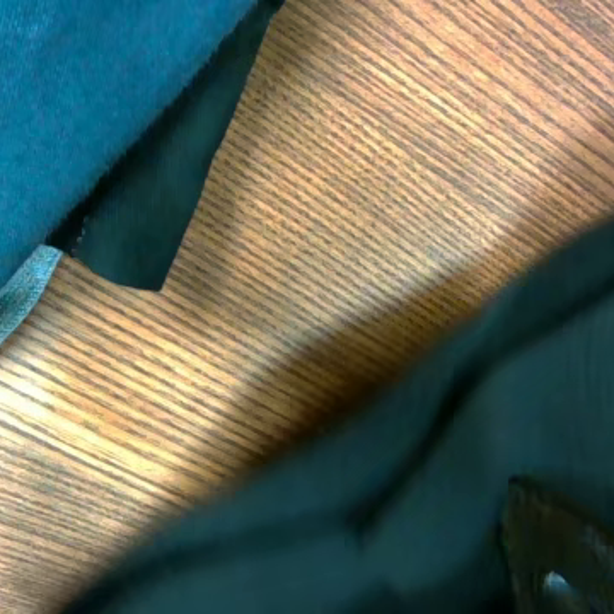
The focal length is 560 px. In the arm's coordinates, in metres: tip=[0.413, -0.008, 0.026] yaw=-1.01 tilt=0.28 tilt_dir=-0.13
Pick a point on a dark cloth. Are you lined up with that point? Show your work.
Dark cloth: at (601, 391)
Where the gripper would land: (205, 413)
Gap right in the picture: about 0.100 m
Gap up in the picture: about 0.002 m
Picture right, in the arm's axes = (cos(yaw), sin(yaw)) = (cos(-1.01), sin(-1.01)) = (0.532, -0.847)
Picture up, in the arm's axes = (-sin(yaw), cos(yaw)) = (0.847, 0.532)
Move = gap right * picture right + gap up * picture up = 0.100 * (0.532, -0.847) + 0.002 * (0.847, 0.532) = (0.055, -0.084) m
Goal = tip + move = (0.413, -0.008) + (0.055, -0.084) = (0.468, -0.092) m
Length of the move = sqrt(0.055^2 + (-0.084)^2) = 0.100 m
Lined up (within 0.02 m)? 0.100 >= 0.02, so no
